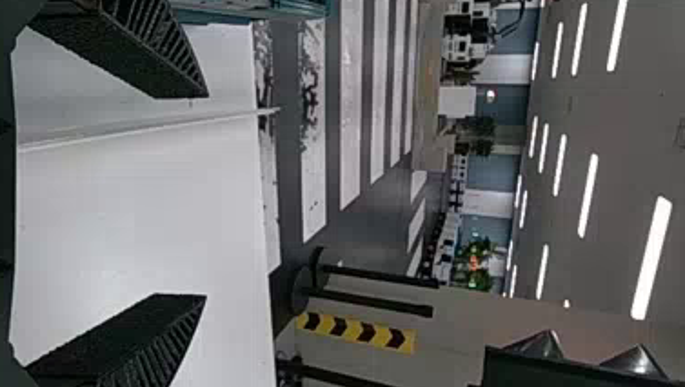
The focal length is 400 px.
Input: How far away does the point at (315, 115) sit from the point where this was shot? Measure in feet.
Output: 8.7
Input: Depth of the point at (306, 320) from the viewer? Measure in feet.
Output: 8.6
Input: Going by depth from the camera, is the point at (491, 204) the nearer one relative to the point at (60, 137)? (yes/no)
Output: No.
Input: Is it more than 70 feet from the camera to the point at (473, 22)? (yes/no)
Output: No.
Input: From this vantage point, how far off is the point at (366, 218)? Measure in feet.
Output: 13.5
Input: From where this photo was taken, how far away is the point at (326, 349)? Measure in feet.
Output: 8.6
